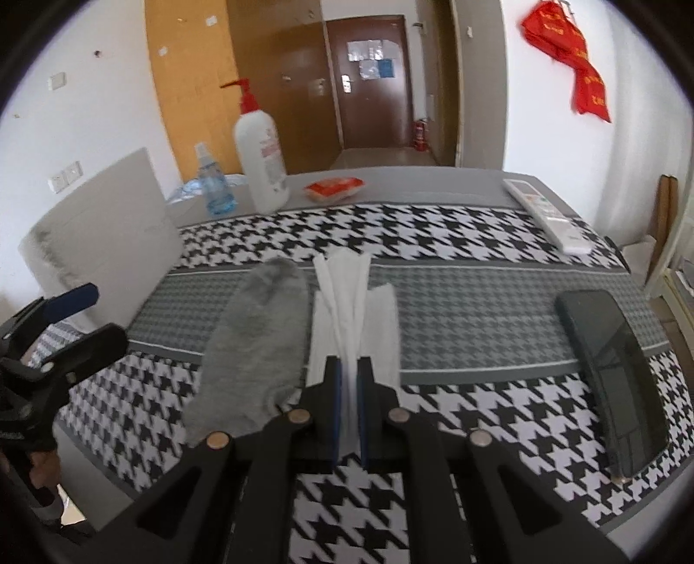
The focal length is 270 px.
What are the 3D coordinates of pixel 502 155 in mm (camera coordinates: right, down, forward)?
(748, -674, 997)

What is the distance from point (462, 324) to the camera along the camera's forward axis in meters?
0.18

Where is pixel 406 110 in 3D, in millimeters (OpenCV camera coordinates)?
(796, -2492, 2903)

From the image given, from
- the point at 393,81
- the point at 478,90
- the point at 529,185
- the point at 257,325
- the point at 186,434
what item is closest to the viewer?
the point at 186,434

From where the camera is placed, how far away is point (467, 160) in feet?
5.11

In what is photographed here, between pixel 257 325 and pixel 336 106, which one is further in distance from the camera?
pixel 336 106

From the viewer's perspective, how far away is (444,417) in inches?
5.30

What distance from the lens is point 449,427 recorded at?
13.0 cm

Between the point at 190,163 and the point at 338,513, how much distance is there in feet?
5.88

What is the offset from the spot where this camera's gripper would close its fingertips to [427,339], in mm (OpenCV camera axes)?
(54, -6, 47)

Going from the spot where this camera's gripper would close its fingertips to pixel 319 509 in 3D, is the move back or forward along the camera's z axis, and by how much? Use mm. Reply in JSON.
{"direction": "back", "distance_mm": 24}

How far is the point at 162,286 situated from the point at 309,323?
213 mm

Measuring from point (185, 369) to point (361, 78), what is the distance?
12.582 feet

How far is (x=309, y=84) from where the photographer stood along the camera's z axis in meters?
1.94

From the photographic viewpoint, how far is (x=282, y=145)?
1.56 metres

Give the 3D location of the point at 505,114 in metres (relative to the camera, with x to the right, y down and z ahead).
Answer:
(0.726, -0.830, 0.844)

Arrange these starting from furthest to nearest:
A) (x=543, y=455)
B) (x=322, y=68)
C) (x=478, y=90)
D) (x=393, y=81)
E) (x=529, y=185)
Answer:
(x=393, y=81) > (x=322, y=68) > (x=478, y=90) > (x=529, y=185) > (x=543, y=455)

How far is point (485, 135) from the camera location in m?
1.15

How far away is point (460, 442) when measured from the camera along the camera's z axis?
0.224 feet

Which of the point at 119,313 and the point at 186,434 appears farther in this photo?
the point at 119,313

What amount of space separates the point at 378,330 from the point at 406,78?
3.80 m

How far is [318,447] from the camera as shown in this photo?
70 mm

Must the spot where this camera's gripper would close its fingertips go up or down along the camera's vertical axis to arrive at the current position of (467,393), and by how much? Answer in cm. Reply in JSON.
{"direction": "down", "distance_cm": 2.3}

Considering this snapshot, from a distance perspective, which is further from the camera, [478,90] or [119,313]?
[478,90]

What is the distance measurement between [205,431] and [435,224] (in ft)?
0.95

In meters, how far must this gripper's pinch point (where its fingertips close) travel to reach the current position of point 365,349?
0.04

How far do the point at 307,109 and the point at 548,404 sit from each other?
2.59 m
